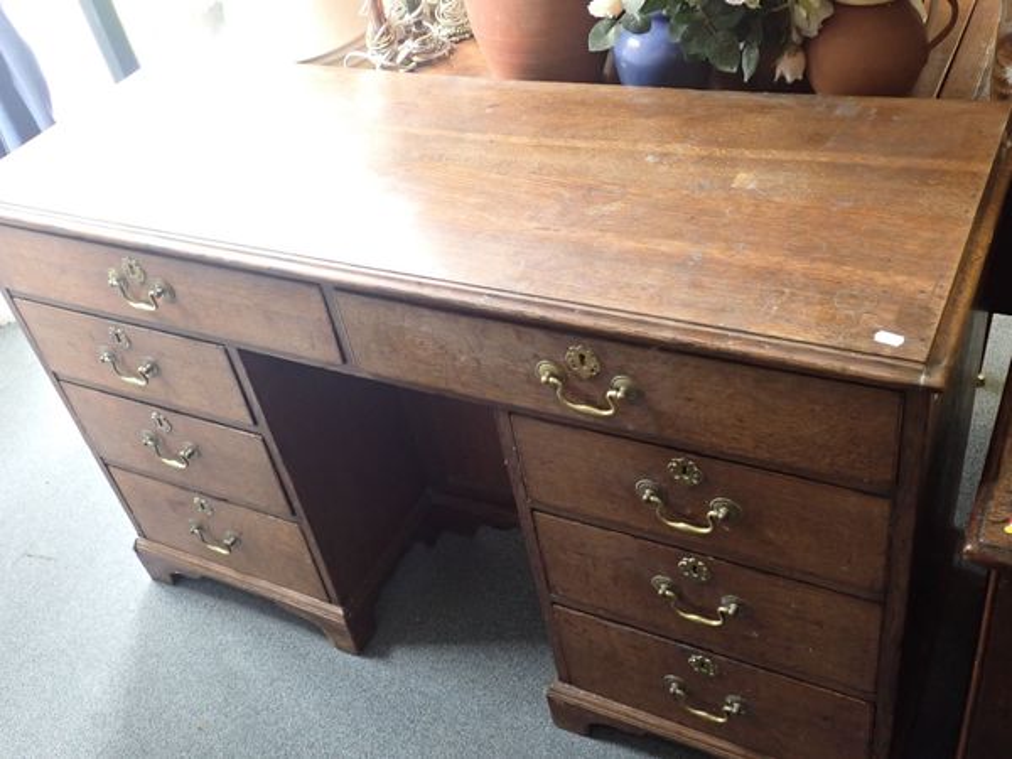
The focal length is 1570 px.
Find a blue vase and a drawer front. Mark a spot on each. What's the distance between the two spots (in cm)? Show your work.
Blue vase: pixel (656, 59), depth: about 192.5 cm
Drawer front: pixel (655, 403), depth: about 162.0 cm
Offset in the image plane: about 41.9 cm
Depth offset = 192.5 - 162.0 = 30.5 cm
Total distance = sqrt(offset in the image plane^2 + depth offset^2) = sqrt(41.9^2 + 30.5^2) = 51.8 cm
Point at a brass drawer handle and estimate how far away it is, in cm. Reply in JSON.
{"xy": [609, 398], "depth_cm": 163.2}
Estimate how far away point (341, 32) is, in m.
2.267
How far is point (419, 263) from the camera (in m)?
1.687
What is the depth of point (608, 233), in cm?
167.2
